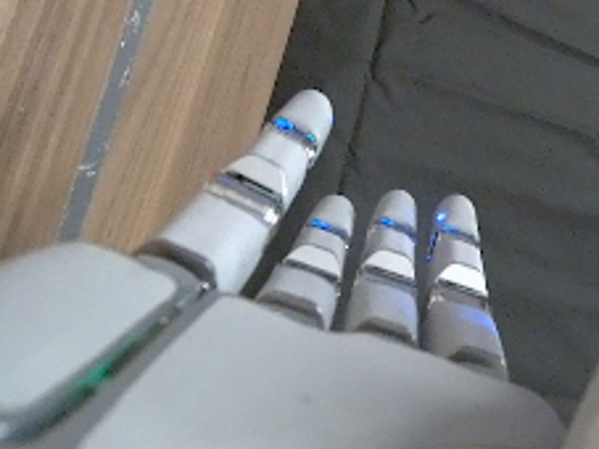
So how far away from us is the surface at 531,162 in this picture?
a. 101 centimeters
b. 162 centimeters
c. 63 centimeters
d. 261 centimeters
c. 63 centimeters
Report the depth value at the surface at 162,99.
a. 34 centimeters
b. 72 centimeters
a. 34 centimeters
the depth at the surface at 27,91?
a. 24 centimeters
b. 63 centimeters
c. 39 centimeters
a. 24 centimeters
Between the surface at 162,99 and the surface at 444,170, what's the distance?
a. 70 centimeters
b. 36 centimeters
b. 36 centimeters
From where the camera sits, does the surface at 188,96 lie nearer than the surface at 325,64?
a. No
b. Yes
b. Yes
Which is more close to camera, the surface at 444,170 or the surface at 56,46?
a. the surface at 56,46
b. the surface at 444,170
a. the surface at 56,46
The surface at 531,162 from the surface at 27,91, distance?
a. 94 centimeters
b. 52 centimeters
b. 52 centimeters
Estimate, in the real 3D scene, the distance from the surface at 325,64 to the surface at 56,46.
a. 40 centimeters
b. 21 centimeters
a. 40 centimeters
